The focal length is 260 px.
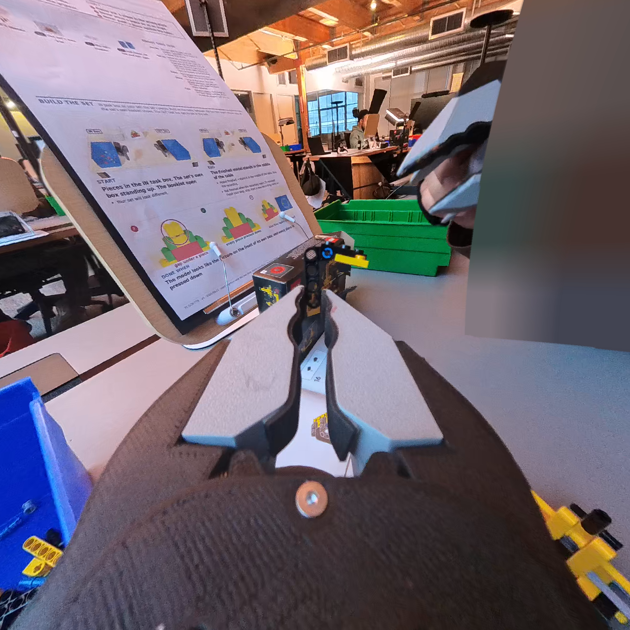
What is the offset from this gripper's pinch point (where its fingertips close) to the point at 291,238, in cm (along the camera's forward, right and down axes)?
(28.1, -3.9, -11.1)

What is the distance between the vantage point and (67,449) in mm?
192

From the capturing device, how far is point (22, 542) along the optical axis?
0.20 m

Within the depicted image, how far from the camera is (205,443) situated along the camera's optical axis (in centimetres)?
6.3

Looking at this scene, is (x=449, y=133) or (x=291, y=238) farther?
(x=291, y=238)

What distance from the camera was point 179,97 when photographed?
0.35 metres

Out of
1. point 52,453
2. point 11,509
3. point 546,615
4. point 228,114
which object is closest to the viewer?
point 546,615

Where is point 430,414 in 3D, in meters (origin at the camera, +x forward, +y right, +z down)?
(0.070, 0.030, 0.026)

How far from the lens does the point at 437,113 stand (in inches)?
193.34

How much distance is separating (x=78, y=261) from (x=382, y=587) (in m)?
2.09

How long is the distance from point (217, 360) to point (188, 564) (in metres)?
0.05

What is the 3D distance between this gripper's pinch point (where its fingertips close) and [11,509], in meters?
0.30

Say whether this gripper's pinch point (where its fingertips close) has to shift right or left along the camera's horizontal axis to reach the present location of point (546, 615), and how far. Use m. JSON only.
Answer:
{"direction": "right", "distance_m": 0.034}

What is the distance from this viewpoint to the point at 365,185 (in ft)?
12.27

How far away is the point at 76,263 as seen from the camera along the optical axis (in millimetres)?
1553

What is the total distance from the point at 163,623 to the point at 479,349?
1.227 feet

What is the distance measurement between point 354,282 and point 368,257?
66 millimetres

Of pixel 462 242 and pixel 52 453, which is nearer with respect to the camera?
pixel 52 453

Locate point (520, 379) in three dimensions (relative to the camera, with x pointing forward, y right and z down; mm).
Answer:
(288, 224, 71)

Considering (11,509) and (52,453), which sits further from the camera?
(11,509)

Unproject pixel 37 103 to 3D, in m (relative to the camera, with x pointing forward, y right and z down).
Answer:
(0.236, -0.248, -0.189)

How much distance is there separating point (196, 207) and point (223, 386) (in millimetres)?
312

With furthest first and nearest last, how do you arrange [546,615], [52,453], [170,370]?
[170,370] → [52,453] → [546,615]

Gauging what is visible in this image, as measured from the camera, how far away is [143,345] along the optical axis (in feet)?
1.31

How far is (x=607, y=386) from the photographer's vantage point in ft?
0.89

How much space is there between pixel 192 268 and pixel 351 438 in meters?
0.29

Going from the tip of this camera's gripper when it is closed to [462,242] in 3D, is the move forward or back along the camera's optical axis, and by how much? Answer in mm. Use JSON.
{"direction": "forward", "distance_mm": 147}
